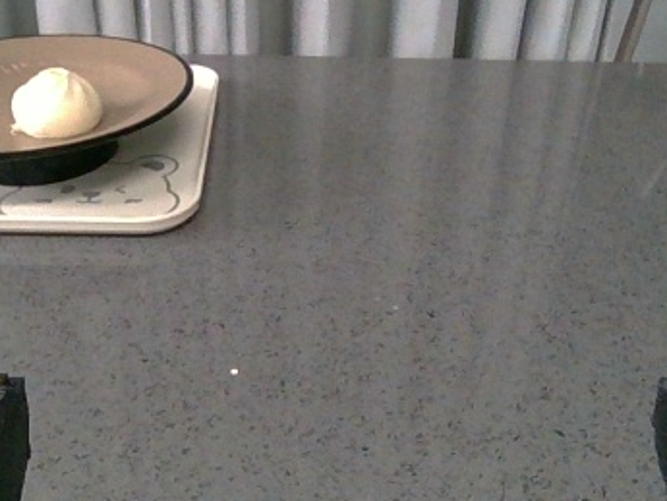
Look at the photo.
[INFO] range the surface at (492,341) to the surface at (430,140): 23.6 centimeters
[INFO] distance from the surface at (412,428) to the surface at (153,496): 10.9 centimeters
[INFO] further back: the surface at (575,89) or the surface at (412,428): the surface at (575,89)
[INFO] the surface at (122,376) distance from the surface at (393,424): 12.0 centimeters
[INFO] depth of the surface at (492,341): 37.8 centimeters
